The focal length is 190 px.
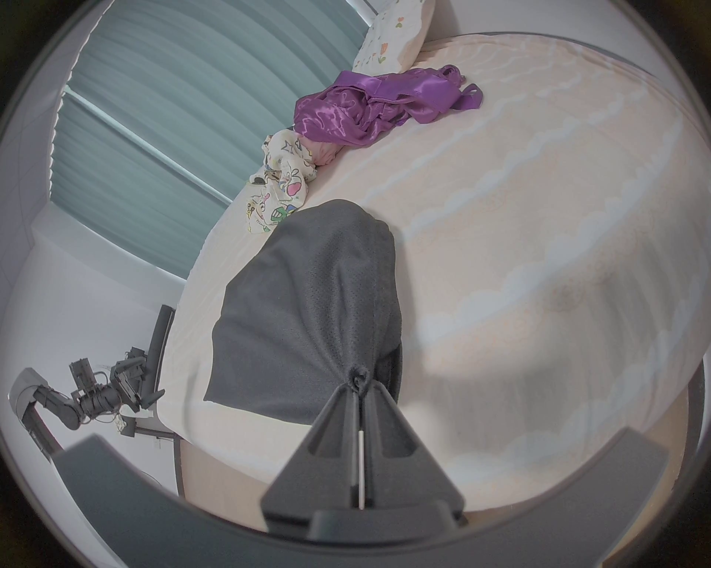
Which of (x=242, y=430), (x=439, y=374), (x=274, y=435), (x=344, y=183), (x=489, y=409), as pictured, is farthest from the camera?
(x=344, y=183)

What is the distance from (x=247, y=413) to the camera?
17.0 centimetres

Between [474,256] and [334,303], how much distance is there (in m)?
0.091

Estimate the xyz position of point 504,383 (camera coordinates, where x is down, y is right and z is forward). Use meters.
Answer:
(0.047, 0.071, 0.071)

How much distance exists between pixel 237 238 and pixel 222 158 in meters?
1.377

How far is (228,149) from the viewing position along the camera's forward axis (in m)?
1.164

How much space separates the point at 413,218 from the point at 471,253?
57mm

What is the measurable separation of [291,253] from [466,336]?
148 mm

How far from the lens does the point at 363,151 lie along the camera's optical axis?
0.833 ft

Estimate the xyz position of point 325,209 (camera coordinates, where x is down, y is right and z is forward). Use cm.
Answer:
(-6.8, -2.6, 16.4)

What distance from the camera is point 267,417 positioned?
14.9cm

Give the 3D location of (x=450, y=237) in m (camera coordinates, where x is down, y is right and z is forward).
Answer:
(-0.032, 0.064, 0.119)

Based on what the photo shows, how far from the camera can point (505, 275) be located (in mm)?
89

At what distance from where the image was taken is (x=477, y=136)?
135 millimetres

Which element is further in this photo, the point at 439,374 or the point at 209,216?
the point at 209,216

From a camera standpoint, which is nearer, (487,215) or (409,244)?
(487,215)

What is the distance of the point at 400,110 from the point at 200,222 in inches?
86.90

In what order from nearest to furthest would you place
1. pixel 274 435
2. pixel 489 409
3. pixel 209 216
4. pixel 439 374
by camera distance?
pixel 489 409
pixel 439 374
pixel 274 435
pixel 209 216

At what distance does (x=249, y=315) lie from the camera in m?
0.190

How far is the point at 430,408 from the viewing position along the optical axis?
0.086 meters

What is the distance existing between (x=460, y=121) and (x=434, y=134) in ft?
0.116

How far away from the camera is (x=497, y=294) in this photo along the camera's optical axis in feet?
0.290

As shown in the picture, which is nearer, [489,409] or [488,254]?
[489,409]
